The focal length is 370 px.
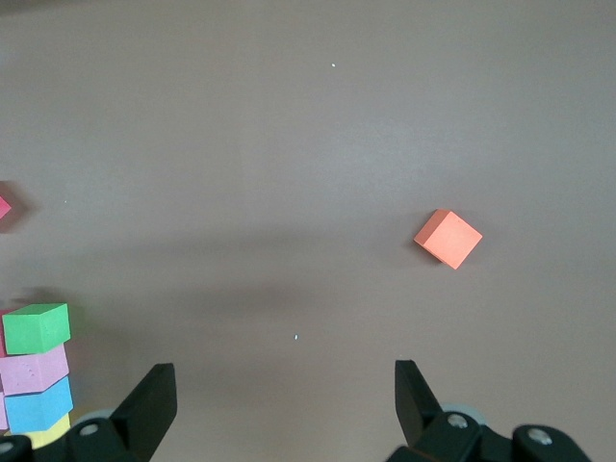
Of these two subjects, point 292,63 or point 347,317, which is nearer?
point 292,63

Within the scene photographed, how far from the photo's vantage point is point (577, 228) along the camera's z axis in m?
0.57

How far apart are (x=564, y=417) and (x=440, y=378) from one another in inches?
8.43

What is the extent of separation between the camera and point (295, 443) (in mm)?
627

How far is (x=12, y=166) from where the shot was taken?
59.3cm

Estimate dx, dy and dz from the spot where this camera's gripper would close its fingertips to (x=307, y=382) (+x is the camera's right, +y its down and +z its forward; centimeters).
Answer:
(0.6, 18.9, 45.1)

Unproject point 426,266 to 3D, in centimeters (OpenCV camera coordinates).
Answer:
(18.4, 5.3, 58.9)

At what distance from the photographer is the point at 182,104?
0.57 metres

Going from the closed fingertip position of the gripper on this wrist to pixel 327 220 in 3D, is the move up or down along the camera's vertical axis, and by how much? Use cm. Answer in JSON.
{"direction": "up", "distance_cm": 7.8}

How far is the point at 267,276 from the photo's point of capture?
0.60 meters

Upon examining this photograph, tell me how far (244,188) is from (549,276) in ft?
1.64

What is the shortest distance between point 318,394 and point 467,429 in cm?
56.1

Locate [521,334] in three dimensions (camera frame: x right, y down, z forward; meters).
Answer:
(0.339, 0.164, 0.595)

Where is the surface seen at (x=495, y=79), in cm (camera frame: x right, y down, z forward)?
(27.8, -23.0, 55.5)

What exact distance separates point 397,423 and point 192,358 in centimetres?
35.9

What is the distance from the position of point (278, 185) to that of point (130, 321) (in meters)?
0.34

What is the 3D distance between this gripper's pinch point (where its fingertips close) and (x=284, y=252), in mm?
432

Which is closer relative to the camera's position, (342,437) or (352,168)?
(352,168)

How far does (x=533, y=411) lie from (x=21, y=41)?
100.7 cm

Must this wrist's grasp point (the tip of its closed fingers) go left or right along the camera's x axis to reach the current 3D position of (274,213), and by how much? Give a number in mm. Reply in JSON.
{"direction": "left", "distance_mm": 45}

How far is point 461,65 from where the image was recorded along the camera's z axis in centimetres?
55.5

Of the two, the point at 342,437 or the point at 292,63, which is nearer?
the point at 292,63

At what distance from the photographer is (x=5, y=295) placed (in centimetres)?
61.7

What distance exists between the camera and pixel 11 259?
610 millimetres

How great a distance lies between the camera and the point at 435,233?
0.53 meters
